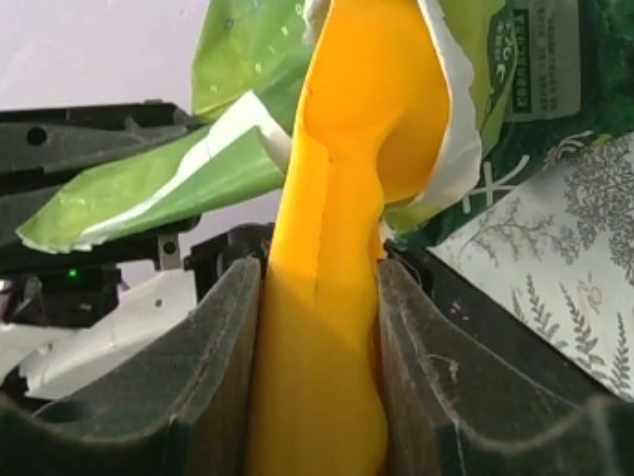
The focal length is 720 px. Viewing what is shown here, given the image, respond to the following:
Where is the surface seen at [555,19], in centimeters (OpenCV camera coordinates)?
(8.4, -7.6, 24.5)

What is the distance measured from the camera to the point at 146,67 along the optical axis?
32.60 inches

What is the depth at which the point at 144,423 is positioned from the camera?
7.1 centimetres

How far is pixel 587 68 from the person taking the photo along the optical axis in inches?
10.04

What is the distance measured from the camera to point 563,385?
0.362 metres

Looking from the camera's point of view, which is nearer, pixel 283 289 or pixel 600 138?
pixel 283 289

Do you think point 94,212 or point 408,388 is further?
point 94,212

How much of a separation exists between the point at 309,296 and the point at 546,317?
0.837 feet

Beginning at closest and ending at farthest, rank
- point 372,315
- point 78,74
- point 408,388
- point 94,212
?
point 408,388 → point 372,315 → point 94,212 → point 78,74

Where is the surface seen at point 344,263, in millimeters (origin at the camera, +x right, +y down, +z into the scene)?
(5, 5, 142)

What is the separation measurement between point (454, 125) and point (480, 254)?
254 millimetres

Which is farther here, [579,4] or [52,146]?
[52,146]

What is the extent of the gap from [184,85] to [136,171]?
2.114ft

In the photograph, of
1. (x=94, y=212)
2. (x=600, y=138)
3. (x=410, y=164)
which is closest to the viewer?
(x=410, y=164)

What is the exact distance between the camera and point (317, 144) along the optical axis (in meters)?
0.174

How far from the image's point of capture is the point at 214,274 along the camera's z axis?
0.558 metres

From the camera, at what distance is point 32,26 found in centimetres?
78.7

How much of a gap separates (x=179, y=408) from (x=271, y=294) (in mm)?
61

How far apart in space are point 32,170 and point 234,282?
0.194 m

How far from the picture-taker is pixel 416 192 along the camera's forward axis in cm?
18.9

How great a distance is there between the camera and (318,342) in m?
0.128

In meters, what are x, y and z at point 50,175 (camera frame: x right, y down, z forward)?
(-0.107, -0.025, 0.290)

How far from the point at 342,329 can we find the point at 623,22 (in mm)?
186
